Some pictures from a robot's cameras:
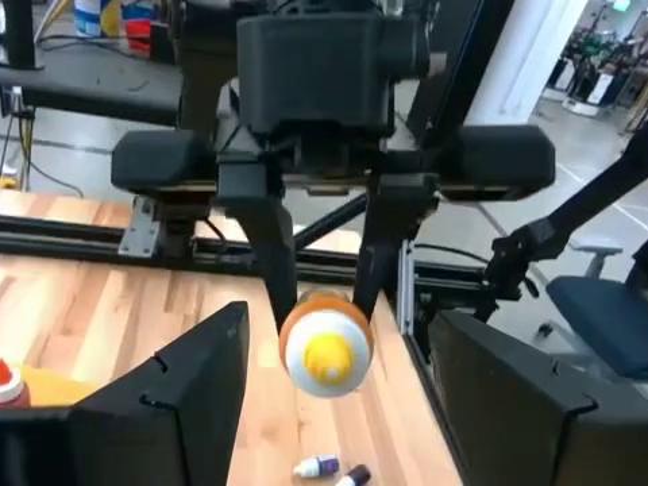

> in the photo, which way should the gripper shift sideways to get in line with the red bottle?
Left
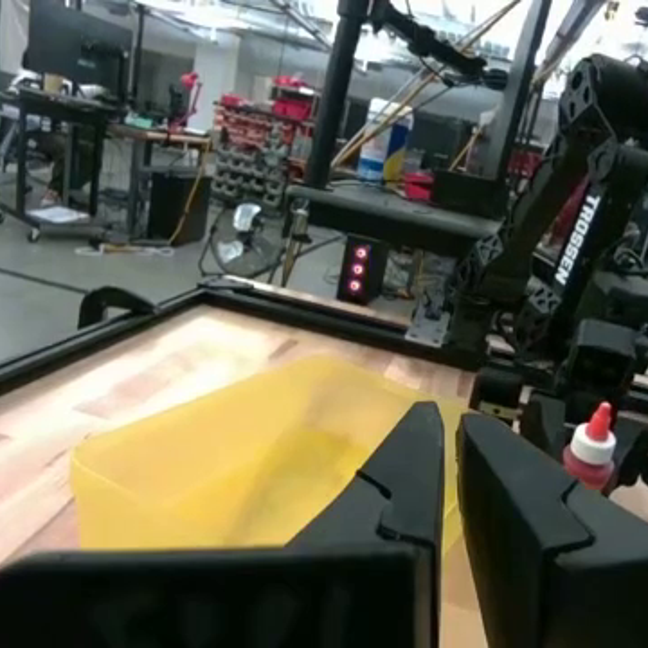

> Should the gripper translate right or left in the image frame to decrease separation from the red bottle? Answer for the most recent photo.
Right
